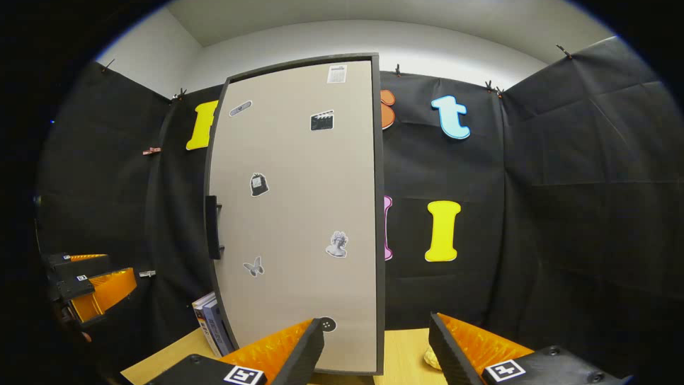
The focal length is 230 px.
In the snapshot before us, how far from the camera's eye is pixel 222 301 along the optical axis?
0.396 metres

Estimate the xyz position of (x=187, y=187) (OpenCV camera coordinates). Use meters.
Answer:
(-0.743, -0.050, 0.898)

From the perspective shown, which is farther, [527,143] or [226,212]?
[527,143]

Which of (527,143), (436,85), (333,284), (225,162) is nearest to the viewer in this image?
(333,284)

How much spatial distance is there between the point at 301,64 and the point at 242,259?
0.483 meters

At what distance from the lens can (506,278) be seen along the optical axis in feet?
2.457

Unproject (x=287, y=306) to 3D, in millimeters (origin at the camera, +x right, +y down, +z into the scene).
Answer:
(-112, 244, 374)

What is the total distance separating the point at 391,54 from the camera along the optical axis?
1.082 m

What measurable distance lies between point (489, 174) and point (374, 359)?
990 mm

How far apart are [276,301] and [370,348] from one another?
21.7cm

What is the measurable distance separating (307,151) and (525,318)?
1.038 meters

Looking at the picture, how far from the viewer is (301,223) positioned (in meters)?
0.385

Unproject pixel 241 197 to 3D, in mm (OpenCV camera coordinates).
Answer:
(-198, 6, 411)

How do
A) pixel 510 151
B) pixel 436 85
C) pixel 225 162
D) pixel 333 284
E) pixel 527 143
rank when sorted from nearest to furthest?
1. pixel 333 284
2. pixel 225 162
3. pixel 527 143
4. pixel 510 151
5. pixel 436 85

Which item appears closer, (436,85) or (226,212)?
(226,212)

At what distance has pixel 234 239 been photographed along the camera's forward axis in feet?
1.325

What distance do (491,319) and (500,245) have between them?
0.433m

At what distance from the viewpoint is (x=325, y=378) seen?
41.0cm

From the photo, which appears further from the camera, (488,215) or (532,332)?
(488,215)

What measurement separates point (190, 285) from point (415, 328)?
1128 mm

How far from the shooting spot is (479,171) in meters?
0.911

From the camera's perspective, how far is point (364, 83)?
0.395m

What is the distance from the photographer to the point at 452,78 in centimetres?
101.9
